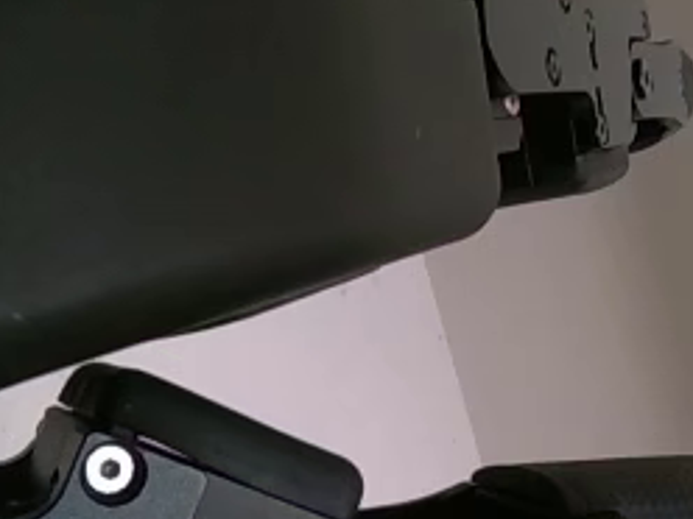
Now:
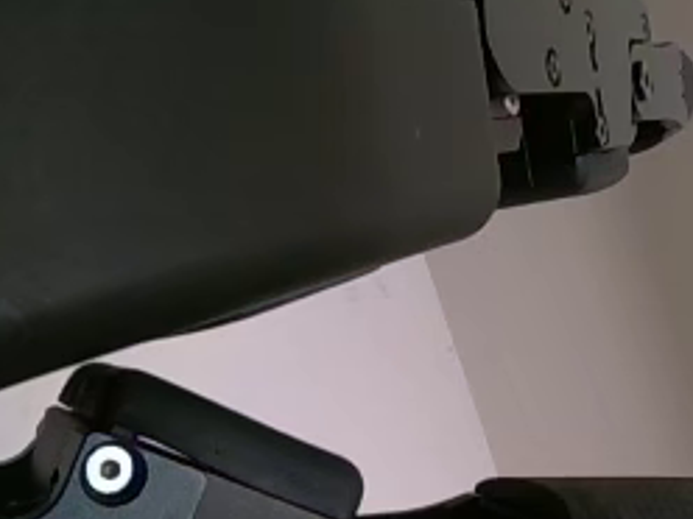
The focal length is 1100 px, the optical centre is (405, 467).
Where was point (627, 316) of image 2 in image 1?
[618, 310]
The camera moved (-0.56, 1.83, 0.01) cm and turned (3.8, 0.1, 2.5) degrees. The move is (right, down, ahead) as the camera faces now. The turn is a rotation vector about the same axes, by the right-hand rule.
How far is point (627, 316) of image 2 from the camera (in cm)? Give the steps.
In image 1: (618, 310)
Lens distortion: small
Corrected for the turn = (618, 310) rotated by (-3.8, -0.1, -2.5) degrees = (609, 375)
Parallax in y = 375 - 316 = 59 px
Pixels from centre = 375 - 467 = -92 px
Depth = (focal length · move down - pixels from centre · move ahead) / parallax = (1100 · 1.83 - (-92) · 0.01) / 59 = (2013 - (-0.92)) / 59 = 2013.92 / 59 = 34.1 cm
